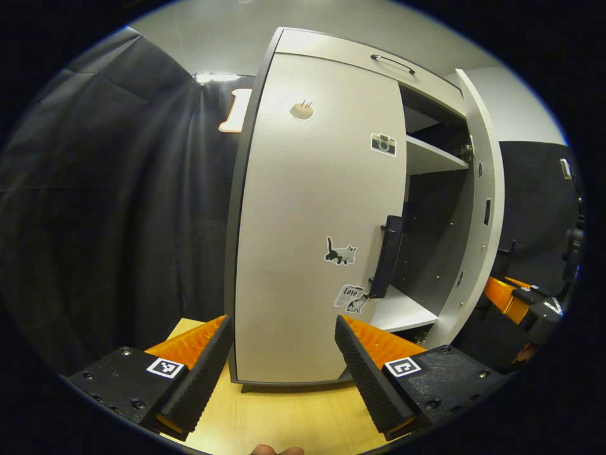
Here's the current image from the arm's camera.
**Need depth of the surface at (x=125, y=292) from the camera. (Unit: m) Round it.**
~0.52 m.

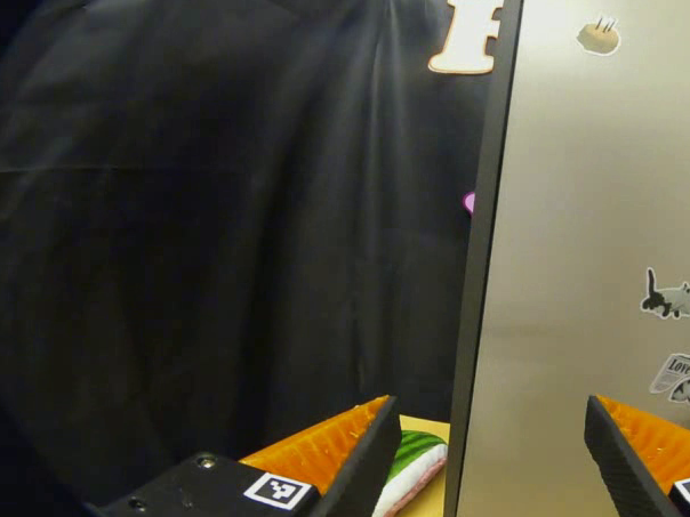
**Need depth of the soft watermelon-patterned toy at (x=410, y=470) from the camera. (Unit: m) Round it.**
~0.50 m.

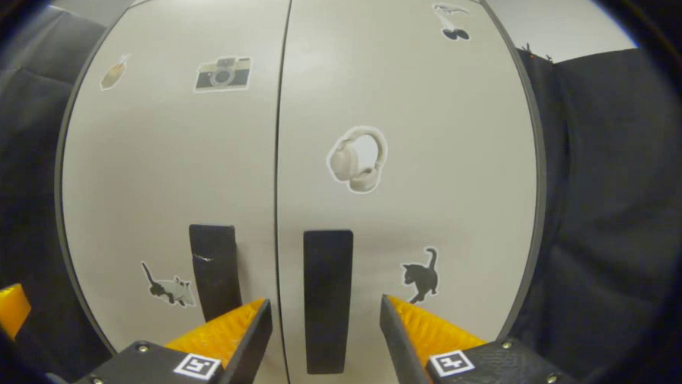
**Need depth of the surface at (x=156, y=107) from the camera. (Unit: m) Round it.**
~0.15 m.

